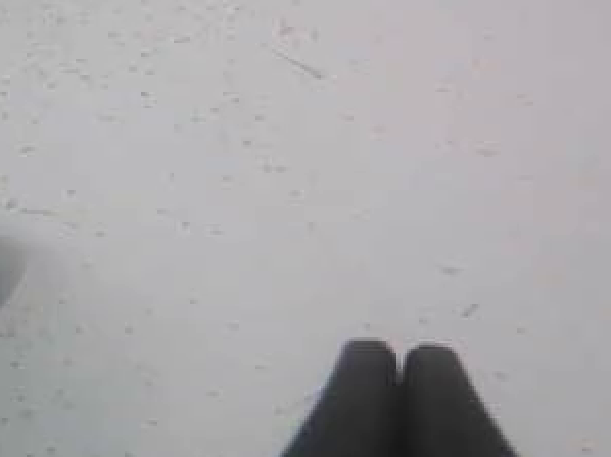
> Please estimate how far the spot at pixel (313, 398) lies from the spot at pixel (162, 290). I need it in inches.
I'd say 3.0 inches.
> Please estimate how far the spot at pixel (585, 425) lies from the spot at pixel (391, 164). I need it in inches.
I'd say 5.8 inches.
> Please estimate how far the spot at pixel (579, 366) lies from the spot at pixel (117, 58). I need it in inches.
I'd say 11.0 inches.
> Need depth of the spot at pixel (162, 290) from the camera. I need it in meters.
Looks like 0.372 meters.
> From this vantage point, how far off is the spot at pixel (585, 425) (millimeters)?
About 310 millimeters.
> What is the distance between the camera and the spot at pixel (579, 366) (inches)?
Around 12.9 inches.
